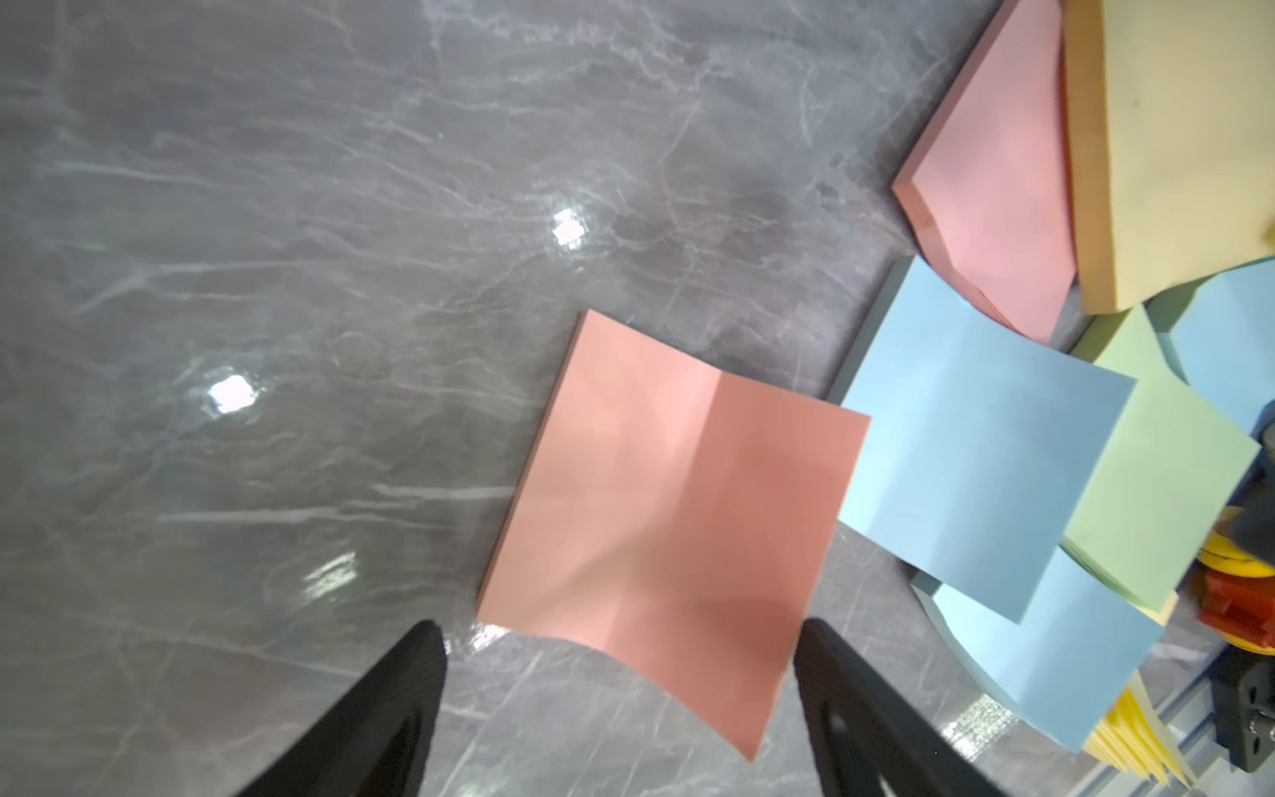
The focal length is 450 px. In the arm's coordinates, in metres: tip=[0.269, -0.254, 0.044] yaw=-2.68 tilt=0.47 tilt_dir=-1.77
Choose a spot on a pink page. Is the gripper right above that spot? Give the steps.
Pink page: at (670, 524)
Spot straight below the gripper: (598, 587)
Offset right in the image ~ 0.020 m
Offset up in the image ~ 0.015 m
Image right, in the arm's axes = (cos(yaw), sin(yaw)) = (cos(-2.68), sin(-2.68)) = (-0.895, -0.445)
Image up, in the arm's axes = (-sin(yaw), cos(yaw)) = (0.445, -0.895)
Move = offset right * image right + offset up * image up = 0.020 * (-0.895, -0.445) + 0.015 * (0.445, -0.895) = (-0.011, -0.022) m
Goal = tip + move = (0.269, -0.254) + (-0.011, -0.022) = (0.258, -0.276) m
Distance to move = sqrt((-0.011)**2 + (-0.022)**2) = 0.025 m
Lined up (within 0.02 m)? 0.025 >= 0.02, so no
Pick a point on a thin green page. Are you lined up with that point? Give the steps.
Thin green page: at (1153, 529)
Spot straight below the gripper: (598, 587)
Offset right in the image ~ 0.208 m
Offset up in the image ~ -0.005 m, after correcting for the viewing angle (in raw pixels, the point is above the landing spot)
Image right, in the arm's axes = (cos(yaw), sin(yaw)) = (cos(-2.68), sin(-2.68)) = (-0.895, -0.445)
Image up, in the arm's axes = (-sin(yaw), cos(yaw)) = (0.445, -0.895)
Move = offset right * image right + offset up * image up = 0.208 * (-0.895, -0.445) + (-0.005) * (0.445, -0.895) = (-0.188, -0.088) m
Goal = tip + move = (0.269, -0.254) + (-0.188, -0.088) = (0.081, -0.342) m
Distance to move = sqrt((-0.188)**2 + (-0.088)**2) = 0.208 m
Lined up (within 0.02 m)? 0.208 >= 0.02, so no
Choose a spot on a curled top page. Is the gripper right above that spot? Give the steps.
Curled top page: at (993, 413)
Spot straight below the gripper: (598, 587)
Offset right in the image ~ 0.126 m
Offset up in the image ~ 0.039 m
Image right, in the arm's axes = (cos(yaw), sin(yaw)) = (cos(-2.68), sin(-2.68)) = (-0.895, -0.445)
Image up, in the arm's axes = (-sin(yaw), cos(yaw)) = (0.445, -0.895)
Move = offset right * image right + offset up * image up = 0.126 * (-0.895, -0.445) + 0.039 * (0.445, -0.895) = (-0.095, -0.091) m
Goal = tip + move = (0.269, -0.254) + (-0.095, -0.091) = (0.174, -0.345) m
Distance to move = sqrt((-0.095)**2 + (-0.091)**2) = 0.132 m
Lined up (within 0.02 m)? 0.132 >= 0.02, so no
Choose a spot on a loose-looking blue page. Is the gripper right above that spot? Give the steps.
Loose-looking blue page: at (1056, 665)
Spot straight below the gripper: (598, 587)
Offset right in the image ~ 0.165 m
Offset up in the image ~ -0.048 m
Image right, in the arm's axes = (cos(yaw), sin(yaw)) = (cos(-2.68), sin(-2.68)) = (-0.895, -0.445)
Image up, in the arm's axes = (-sin(yaw), cos(yaw)) = (0.445, -0.895)
Move = offset right * image right + offset up * image up = 0.165 * (-0.895, -0.445) + (-0.048) * (0.445, -0.895) = (-0.169, -0.030) m
Goal = tip + move = (0.269, -0.254) + (-0.169, -0.030) = (0.100, -0.284) m
Distance to move = sqrt((-0.169)**2 + (-0.030)**2) = 0.172 m
Lined up (within 0.02 m)? 0.172 >= 0.02, so no
